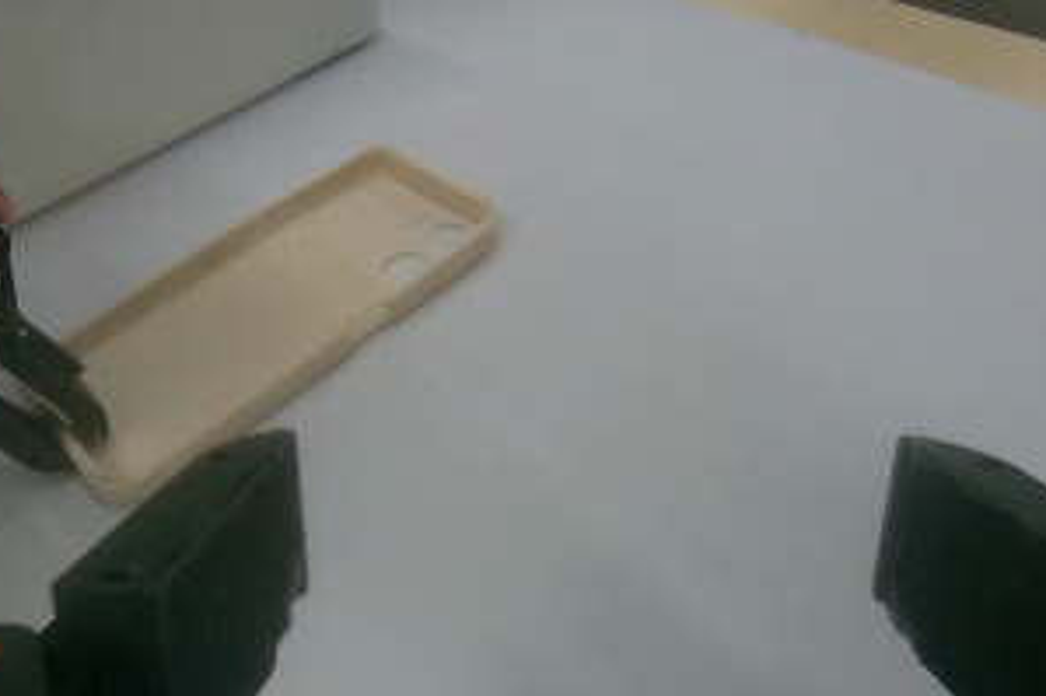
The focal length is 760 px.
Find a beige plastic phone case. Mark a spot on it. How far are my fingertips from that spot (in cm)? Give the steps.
Where the fingertips would meet: pixel (580, 463), depth ≈ 11.2 cm
Beige plastic phone case: pixel (229, 334), depth ≈ 27.2 cm
Ahead = object depth - fingertip depth = 27.2 - 11.2 = 16.0 cm
Right of the fingertips ≈ -11.3 cm
Down from the fingertips ≈ -3.7 cm
Distance = sqrt(ahead^2 + right^2 + down^2) = sqrt(16.0^2 + (-11.3)^2 + (-3.7)^2) = 19.9 cm
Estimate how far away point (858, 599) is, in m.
0.190
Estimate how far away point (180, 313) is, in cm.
28.2
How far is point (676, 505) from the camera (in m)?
0.212
